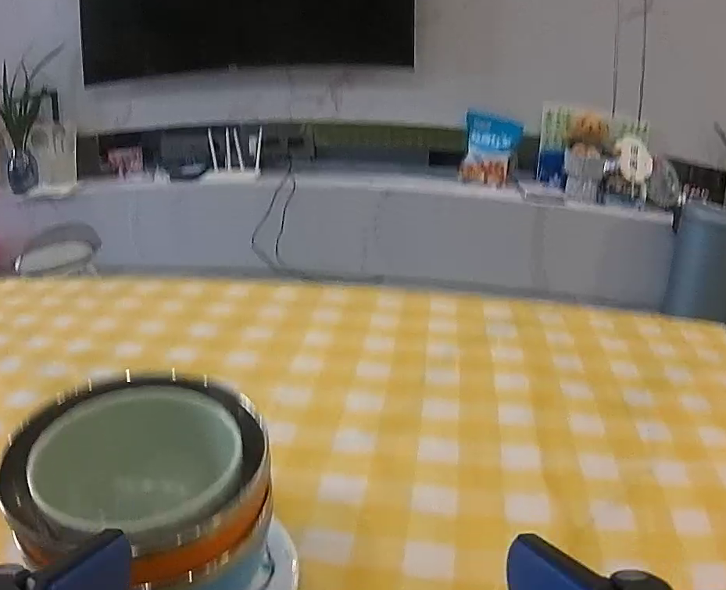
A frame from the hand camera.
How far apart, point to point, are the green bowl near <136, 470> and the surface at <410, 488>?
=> Around 19.3 centimetres
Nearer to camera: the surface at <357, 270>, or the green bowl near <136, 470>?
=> The green bowl near <136, 470>
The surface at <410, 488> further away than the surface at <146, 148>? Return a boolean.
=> False
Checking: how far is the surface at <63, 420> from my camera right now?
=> Around 24.5 centimetres
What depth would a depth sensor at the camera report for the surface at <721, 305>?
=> Around 152.7 centimetres
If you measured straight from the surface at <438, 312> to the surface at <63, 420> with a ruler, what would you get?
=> Around 46.7 centimetres
